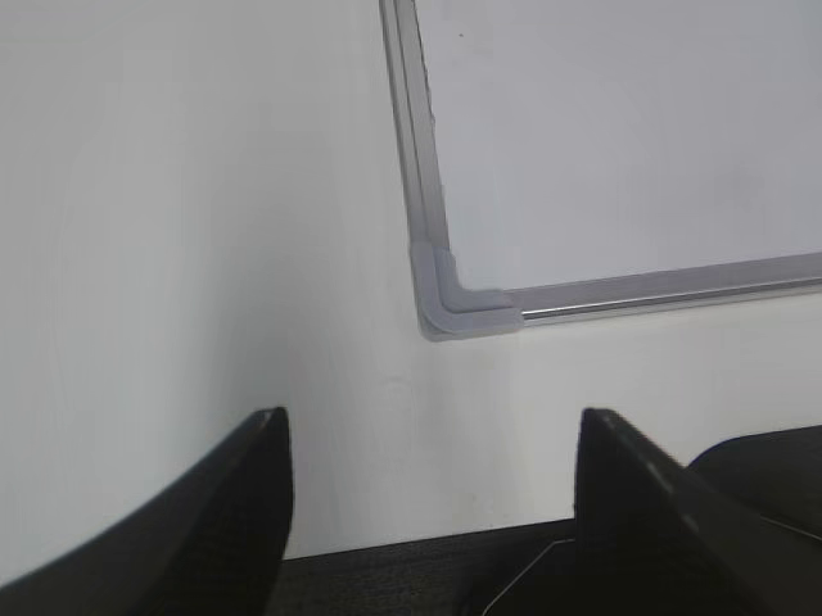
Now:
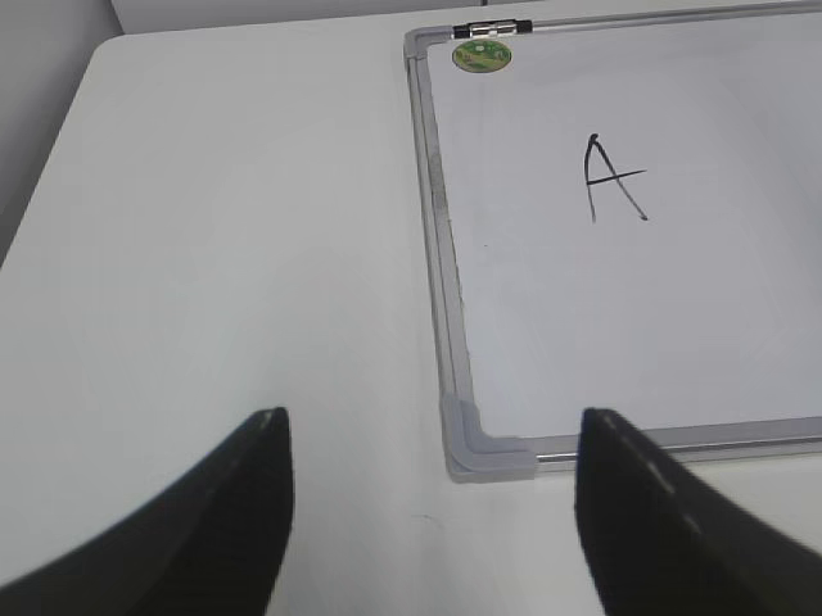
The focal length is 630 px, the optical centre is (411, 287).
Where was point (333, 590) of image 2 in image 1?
[303, 465]
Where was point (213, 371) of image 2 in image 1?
[134, 221]
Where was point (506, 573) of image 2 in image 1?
[487, 436]
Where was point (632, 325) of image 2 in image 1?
[639, 140]
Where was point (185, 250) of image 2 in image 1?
[70, 55]
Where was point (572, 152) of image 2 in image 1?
out of view
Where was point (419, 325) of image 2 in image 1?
[381, 151]
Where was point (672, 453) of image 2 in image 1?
[673, 298]
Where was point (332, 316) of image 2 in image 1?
[271, 142]
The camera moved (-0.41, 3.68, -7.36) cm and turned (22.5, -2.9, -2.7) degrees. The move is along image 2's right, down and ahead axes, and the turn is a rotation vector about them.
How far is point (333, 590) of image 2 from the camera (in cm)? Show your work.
In image 1: (303, 465)
Lens distortion: small
With the camera's turn undone = (303, 465) rotated by (-22.5, 2.9, 2.7) degrees = (299, 774)
Shift in y = 774 - 590 = 184 px
Pixels from centre = 774 - 287 = 487 px
Depth = (focal length * move down - pixels from centre * move ahead) / shift = (630 * 3.68 - 487 * (-7.36)) / 184 = (2318.4 - (-3584.32)) / 184 = 5902.72 / 184 = 32.1 cm
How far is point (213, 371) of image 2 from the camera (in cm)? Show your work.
In image 1: (134, 221)
Lens distortion: small
With the camera's turn undone = (134, 221) rotated by (-22.5, 2.9, 2.7) degrees = (161, 460)
Shift in y = 460 - 371 = 89 px
Pixels from centre = 460 - 287 = 173 px
Depth = (focal length * move down - pixels from centre * move ahead) / shift = (630 * 3.68 - 173 * (-7.36)) / 89 = (2318.4 - (-1273.28)) / 89 = 3591.68 / 89 = 40.4 cm
